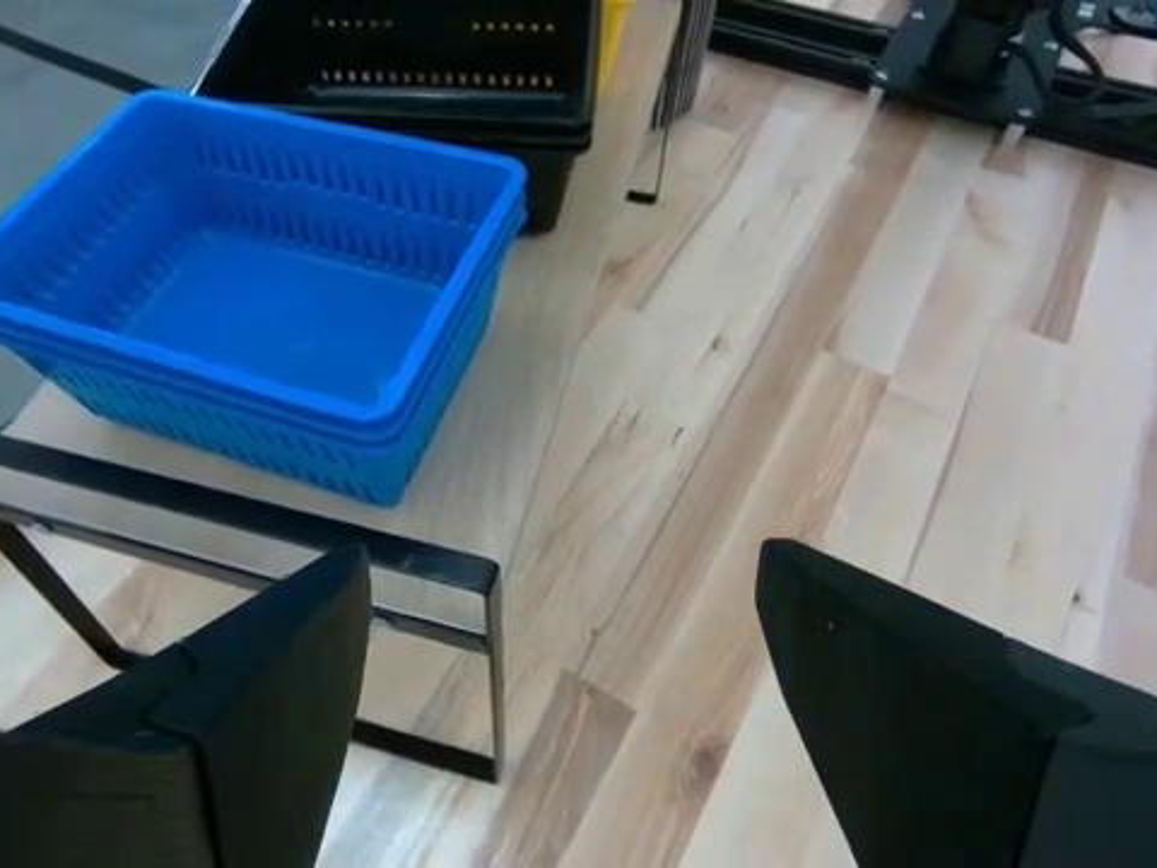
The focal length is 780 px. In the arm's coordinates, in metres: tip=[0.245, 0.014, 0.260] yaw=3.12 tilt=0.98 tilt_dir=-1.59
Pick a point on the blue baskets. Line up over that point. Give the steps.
Blue baskets: at (254, 305)
Spot straight below the gripper: below the image
Gap right in the image ≈ -0.103 m
Gap up in the image ≈ 0.172 m
Image right, in the arm's axes = (cos(yaw), sin(yaw)) = (cos(3.12), sin(3.12)) = (-1.000, 0.022)
Image up, in the arm's axes = (-sin(yaw), cos(yaw)) = (-0.022, -1.000)
Move = gap right × image right + gap up × image up = -0.103 × (-1.000, 0.022) + 0.172 × (-0.022, -1.000) = (0.099, -0.174) m
Target = tip + move = (0.245, 0.014) + (0.099, -0.174) = (0.344, -0.160) m
Distance to move = √(0.099² + (-0.174)²) = 0.200 m
Already lined up (within 0.02 m)? 0.200 ≥ 0.02, so no
